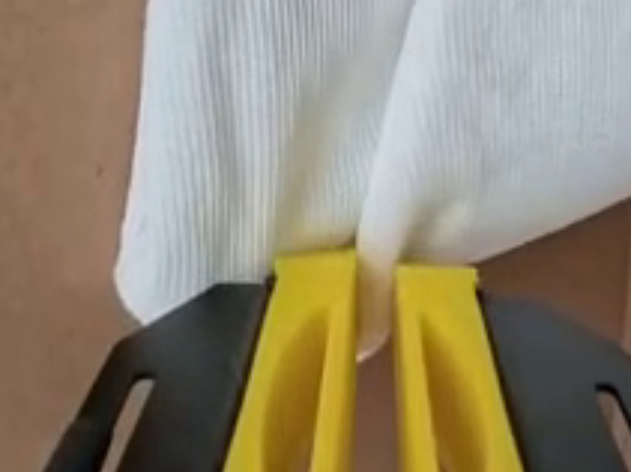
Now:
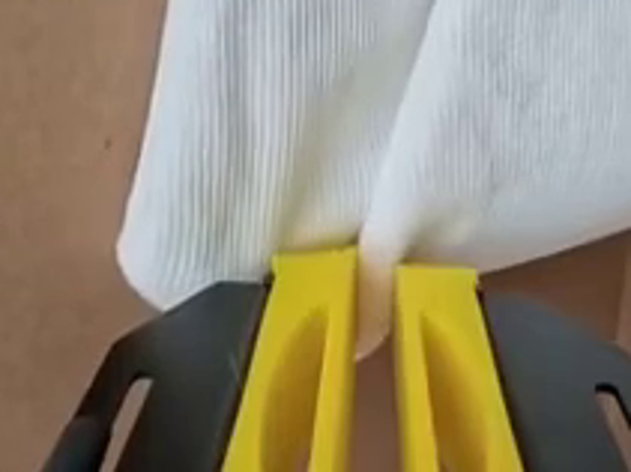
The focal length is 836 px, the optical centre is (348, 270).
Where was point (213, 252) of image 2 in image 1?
[211, 267]
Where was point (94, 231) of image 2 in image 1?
[92, 261]
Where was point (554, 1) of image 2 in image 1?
out of view
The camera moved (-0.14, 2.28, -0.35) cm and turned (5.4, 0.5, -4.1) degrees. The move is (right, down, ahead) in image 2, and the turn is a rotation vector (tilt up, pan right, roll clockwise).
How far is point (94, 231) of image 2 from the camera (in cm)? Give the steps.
Match in image 1: (92, 261)
Lens distortion: too large to triangulate
Estimated depth ~ 21.6 cm
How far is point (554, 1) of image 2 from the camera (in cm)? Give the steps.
Match in image 1: out of view, so can't triangulate
Estimated depth ~ 22.8 cm
